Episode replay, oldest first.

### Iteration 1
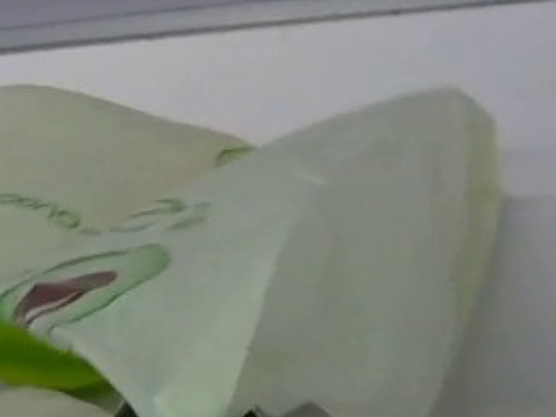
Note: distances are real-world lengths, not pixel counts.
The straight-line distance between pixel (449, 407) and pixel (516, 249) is 3.8 inches.
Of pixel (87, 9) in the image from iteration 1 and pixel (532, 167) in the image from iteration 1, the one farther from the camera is pixel (87, 9) in the image from iteration 1.

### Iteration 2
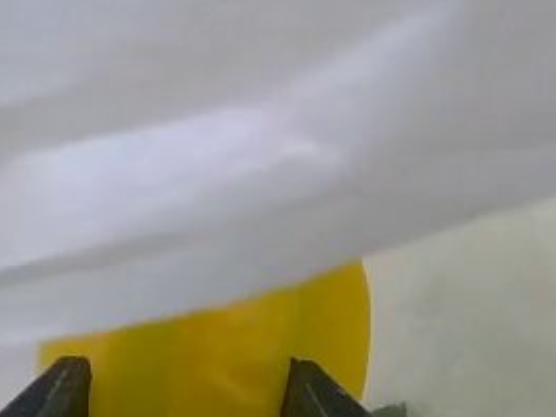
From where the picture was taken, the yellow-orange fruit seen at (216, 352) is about 6.1 inches away.
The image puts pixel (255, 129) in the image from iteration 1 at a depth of 21.3 inches.
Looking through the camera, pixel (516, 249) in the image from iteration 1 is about 18.1 inches away.
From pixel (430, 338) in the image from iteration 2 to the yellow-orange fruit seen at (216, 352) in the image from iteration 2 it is 3.8 inches.
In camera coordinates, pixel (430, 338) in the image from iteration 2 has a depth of 9.3 inches.
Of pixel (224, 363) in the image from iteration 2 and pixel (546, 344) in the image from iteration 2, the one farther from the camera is pixel (546, 344) in the image from iteration 2.
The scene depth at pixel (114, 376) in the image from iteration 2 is 6.1 inches.
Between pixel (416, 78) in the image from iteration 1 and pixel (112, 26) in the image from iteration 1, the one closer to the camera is pixel (416, 78) in the image from iteration 1.
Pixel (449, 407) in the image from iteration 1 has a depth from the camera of 16.5 inches.
